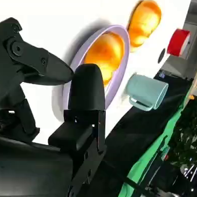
(1) Of the mug @ (146, 91) and the plate @ (111, 29), which is a longer way from the camera? Tell me briefly.
Solution: Looks like the mug.
(2) What's the grasp width for the mug @ (146, 91) in centimeters? Tell me briefly.
Solution: Approximately 11.2cm.
